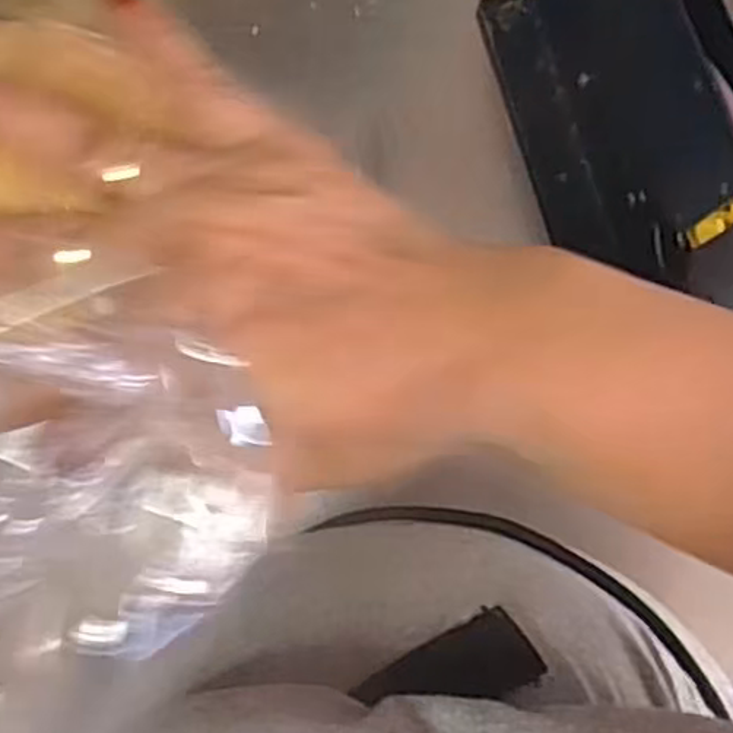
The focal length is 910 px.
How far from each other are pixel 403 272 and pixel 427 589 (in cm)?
12.4

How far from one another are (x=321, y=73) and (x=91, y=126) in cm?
30.4

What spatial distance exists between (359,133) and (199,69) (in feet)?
0.908

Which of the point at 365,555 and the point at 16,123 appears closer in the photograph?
the point at 16,123

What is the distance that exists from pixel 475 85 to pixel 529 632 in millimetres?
328

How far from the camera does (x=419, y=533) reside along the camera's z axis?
12.96 inches

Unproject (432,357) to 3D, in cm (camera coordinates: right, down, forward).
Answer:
(1.4, -0.2, 20.7)

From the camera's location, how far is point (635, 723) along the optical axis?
8.67 inches

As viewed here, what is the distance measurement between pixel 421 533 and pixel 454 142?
260 mm

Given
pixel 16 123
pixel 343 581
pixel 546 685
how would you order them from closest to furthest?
pixel 16 123 → pixel 546 685 → pixel 343 581

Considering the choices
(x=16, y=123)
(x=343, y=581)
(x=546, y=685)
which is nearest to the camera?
(x=16, y=123)

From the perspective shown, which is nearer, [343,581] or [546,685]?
[546,685]

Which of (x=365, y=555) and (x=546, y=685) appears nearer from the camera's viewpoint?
(x=546, y=685)

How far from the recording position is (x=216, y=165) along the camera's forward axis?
228 mm

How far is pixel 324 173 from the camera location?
231 millimetres

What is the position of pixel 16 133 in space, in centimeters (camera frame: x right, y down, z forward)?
(-9.0, -6.0, 22.6)

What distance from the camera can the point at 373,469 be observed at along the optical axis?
20.6 cm

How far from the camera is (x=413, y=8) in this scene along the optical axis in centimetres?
51.4

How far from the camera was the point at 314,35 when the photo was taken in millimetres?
513

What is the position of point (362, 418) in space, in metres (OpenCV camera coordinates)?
(-0.002, 0.012, 0.204)

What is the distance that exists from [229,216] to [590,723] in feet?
0.481

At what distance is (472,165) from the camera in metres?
0.512

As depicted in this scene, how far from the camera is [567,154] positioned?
1.666 feet
